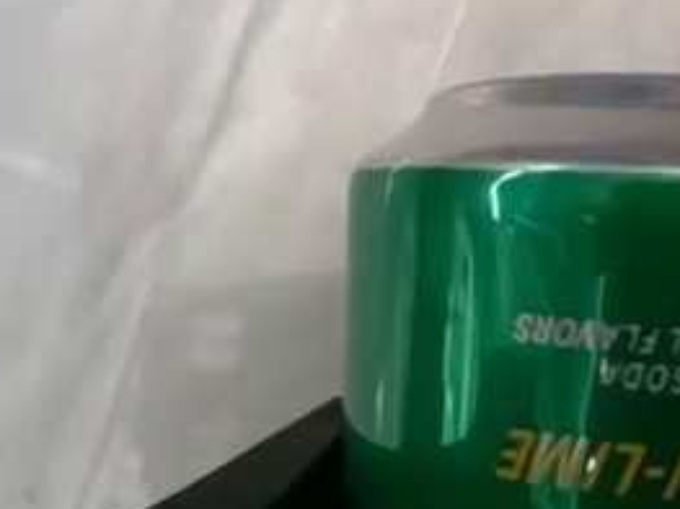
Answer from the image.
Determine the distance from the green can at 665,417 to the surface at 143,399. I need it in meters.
0.086

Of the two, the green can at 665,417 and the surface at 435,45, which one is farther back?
surface at 435,45

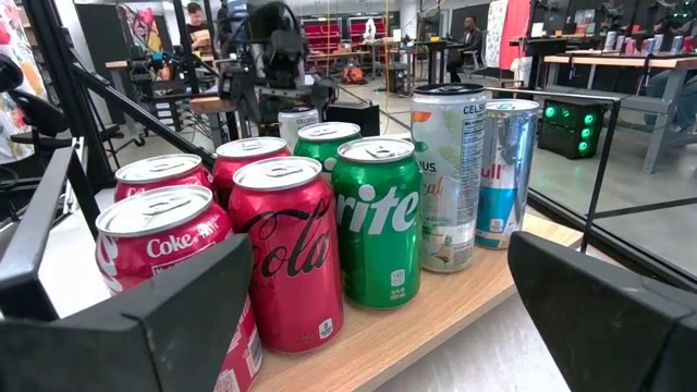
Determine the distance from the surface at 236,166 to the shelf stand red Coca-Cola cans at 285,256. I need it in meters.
0.084

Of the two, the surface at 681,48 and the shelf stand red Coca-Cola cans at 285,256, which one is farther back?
surface at 681,48

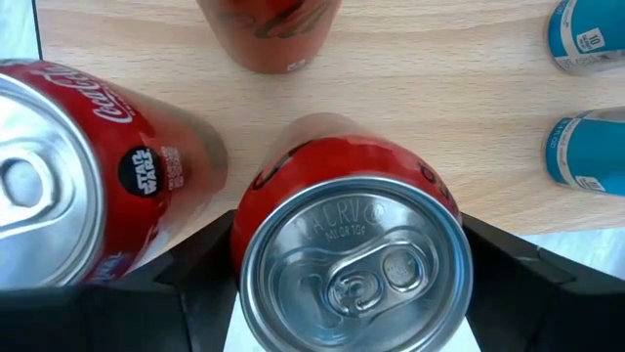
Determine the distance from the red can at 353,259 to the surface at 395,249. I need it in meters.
0.010

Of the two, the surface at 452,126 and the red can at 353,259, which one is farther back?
surface at 452,126

